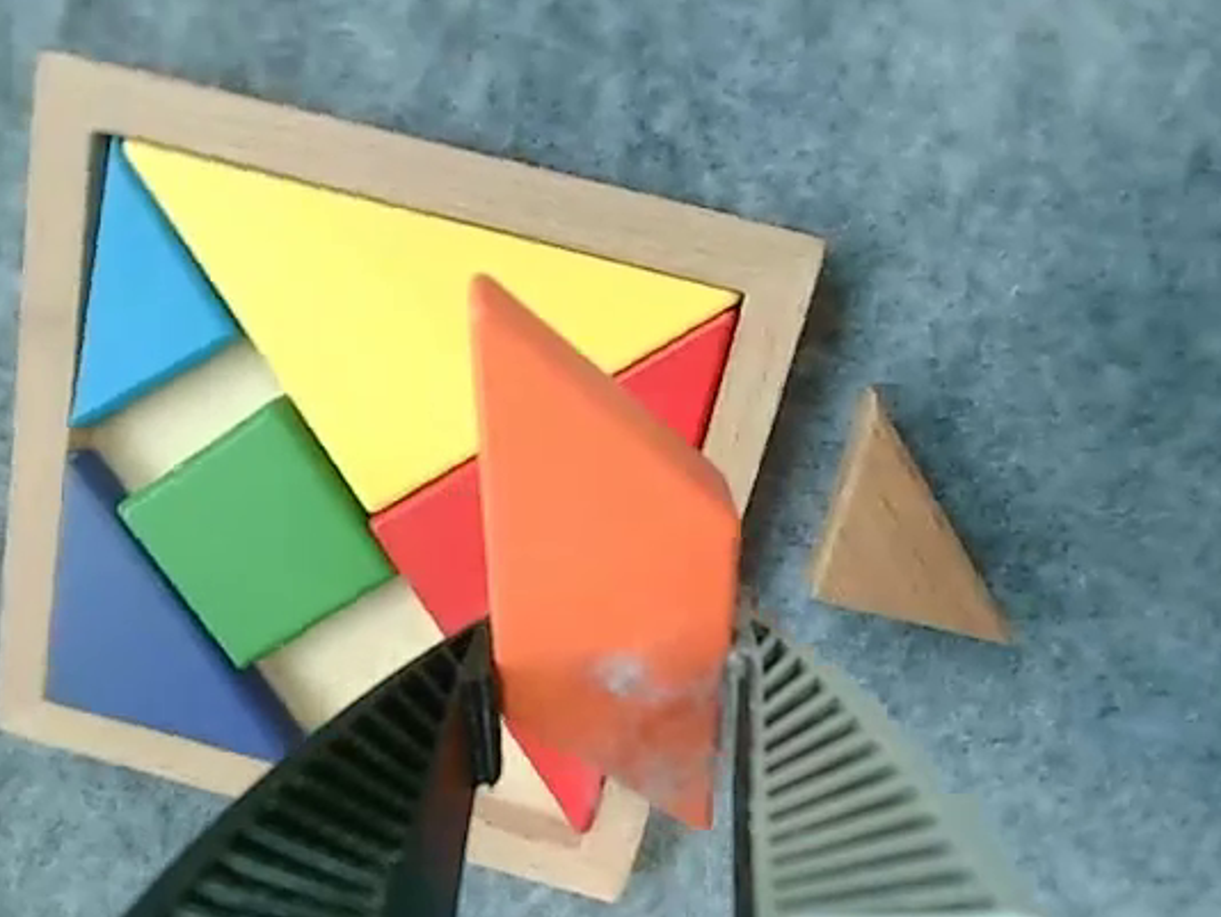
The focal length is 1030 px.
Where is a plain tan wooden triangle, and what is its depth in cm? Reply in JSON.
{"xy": [899, 552], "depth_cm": 16.2}
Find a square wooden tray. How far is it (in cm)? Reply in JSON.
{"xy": [442, 174], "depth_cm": 15.2}
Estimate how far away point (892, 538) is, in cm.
16.2
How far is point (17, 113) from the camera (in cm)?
16.6
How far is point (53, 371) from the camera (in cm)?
16.9
